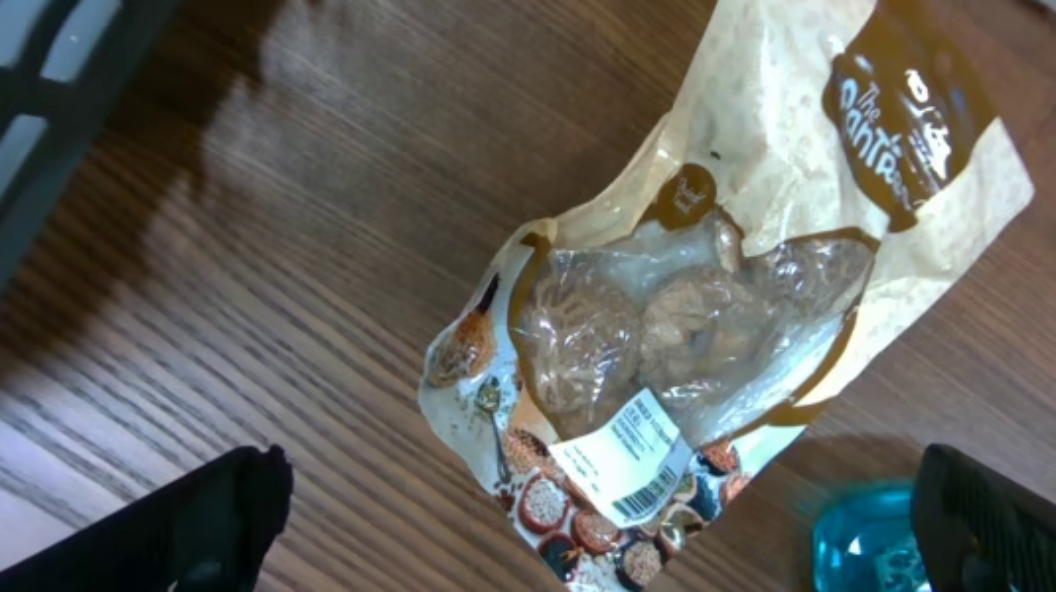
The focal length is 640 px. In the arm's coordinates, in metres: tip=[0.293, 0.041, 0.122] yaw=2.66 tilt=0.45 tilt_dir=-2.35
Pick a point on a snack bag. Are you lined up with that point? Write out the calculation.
Snack bag: at (687, 306)
Going straight down, the gripper lands at: (547, 360)
Error right in the image ≈ 0.044 m
Error up in the image ≈ 0.016 m
Image right, in the arm's axes = (cos(yaw), sin(yaw)) = (cos(2.66), sin(2.66)) = (-0.886, 0.463)
Image up, in the arm's axes = (-sin(yaw), cos(yaw)) = (-0.463, -0.886)
Move = error right × image right + error up × image up = 0.044 × (-0.886, 0.463) + 0.016 × (-0.463, -0.886) = (-0.046, 0.006) m
New position = tip + move = (0.293, 0.041) + (-0.046, 0.006) = (0.247, 0.047) m
Distance to move = √((-0.046)² + 0.006²) = 0.046 m
Lined up (within 0.02 m)? 0.046 ≥ 0.02, so no
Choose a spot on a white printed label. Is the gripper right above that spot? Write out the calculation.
White printed label: at (626, 462)
Going straight down, the gripper lands at: (547, 360)
Error right in the image ≈ 0.027 m
Error up in the image ≈ -0.036 m
Image right, in the arm's axes = (cos(yaw), sin(yaw)) = (cos(2.66), sin(2.66)) = (-0.886, 0.463)
Image up, in the arm's axes = (-sin(yaw), cos(yaw)) = (-0.463, -0.886)
Move = error right × image right + error up × image up = 0.027 × (-0.886, 0.463) + (-0.036) × (-0.463, -0.886) = (-0.007, 0.044) m
New position = tip + move = (0.293, 0.041) + (-0.007, 0.044) = (0.286, 0.085) m
Distance to move = √((-0.007)² + 0.044²) = 0.045 m
Lined up (within 0.02 m)? 0.045 ≥ 0.02, so no
